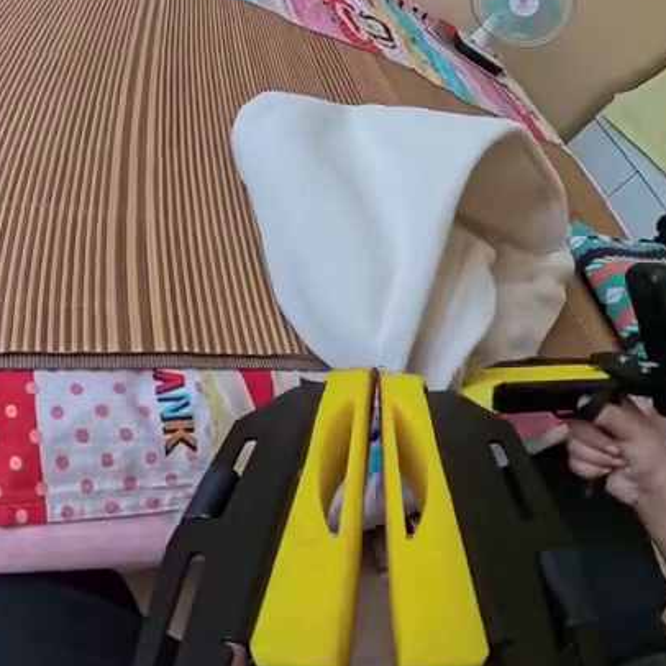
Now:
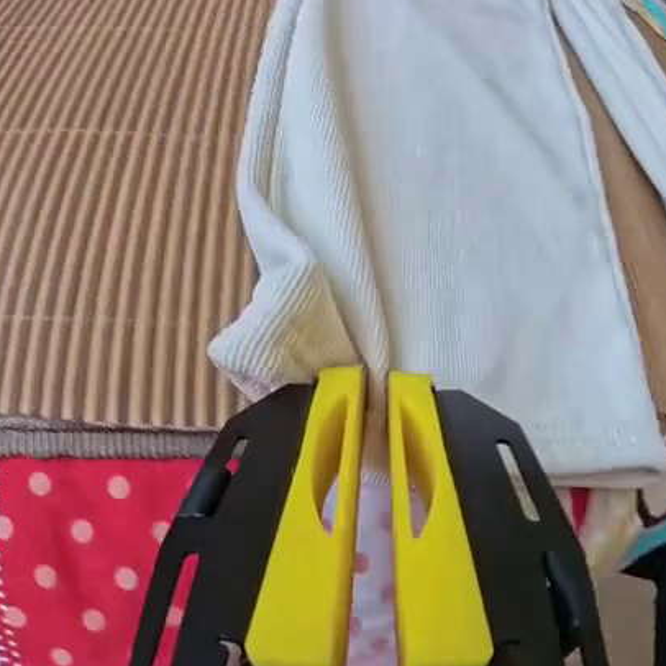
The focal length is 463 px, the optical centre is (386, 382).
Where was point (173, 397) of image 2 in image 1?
out of view
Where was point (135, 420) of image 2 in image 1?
out of view
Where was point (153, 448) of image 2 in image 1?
out of view
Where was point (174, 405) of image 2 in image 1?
out of view
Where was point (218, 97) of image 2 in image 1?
[17, 181]
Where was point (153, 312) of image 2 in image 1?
out of view
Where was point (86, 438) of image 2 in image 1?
out of view
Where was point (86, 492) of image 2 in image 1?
out of view
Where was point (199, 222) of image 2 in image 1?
out of view
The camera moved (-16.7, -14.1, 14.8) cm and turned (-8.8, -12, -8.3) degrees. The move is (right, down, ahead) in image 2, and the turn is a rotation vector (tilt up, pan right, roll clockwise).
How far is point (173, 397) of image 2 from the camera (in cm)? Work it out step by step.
Match in image 1: out of view, so can't triangulate
Depth ≈ 21.3 cm
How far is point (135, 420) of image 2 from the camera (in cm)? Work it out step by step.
Match in image 1: out of view, so can't triangulate
Depth ≈ 20.2 cm
